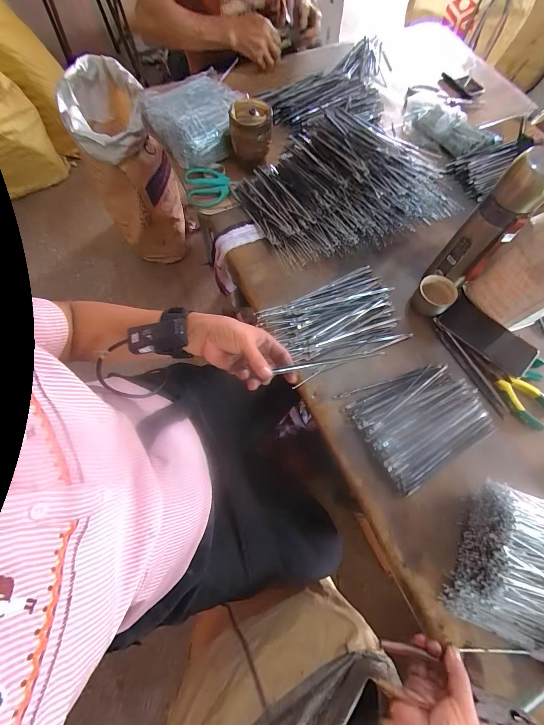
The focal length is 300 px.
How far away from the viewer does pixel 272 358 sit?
15.84 inches

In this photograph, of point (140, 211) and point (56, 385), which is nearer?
point (56, 385)

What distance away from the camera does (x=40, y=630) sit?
0.624 ft

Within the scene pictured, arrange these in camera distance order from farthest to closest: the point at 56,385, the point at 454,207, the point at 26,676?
the point at 454,207
the point at 56,385
the point at 26,676

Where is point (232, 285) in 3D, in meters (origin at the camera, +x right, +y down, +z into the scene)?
(-0.108, -0.210, 0.813)

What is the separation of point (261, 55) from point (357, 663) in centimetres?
121.7

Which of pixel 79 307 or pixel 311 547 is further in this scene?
pixel 311 547

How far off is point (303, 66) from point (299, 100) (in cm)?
22.5

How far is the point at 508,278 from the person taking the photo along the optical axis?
472mm

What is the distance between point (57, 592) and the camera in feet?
0.68

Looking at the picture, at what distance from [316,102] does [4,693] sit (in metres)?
0.98

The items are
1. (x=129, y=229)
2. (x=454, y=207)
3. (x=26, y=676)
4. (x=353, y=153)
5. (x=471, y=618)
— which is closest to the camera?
(x=26, y=676)

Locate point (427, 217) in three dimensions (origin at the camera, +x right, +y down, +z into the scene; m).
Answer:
(0.314, -0.293, 0.602)

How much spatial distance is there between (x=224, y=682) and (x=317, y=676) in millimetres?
178

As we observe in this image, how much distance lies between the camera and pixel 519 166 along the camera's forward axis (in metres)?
0.37

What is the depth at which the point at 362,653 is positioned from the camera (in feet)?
1.45

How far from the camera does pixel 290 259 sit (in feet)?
1.87

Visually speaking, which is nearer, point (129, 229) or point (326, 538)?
point (326, 538)

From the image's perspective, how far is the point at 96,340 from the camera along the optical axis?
0.39 m

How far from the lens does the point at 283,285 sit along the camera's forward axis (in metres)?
0.56

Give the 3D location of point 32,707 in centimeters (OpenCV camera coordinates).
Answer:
(-13.9, 20.0, 17.3)

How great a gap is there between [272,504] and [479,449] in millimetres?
367

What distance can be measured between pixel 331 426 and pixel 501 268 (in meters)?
0.37
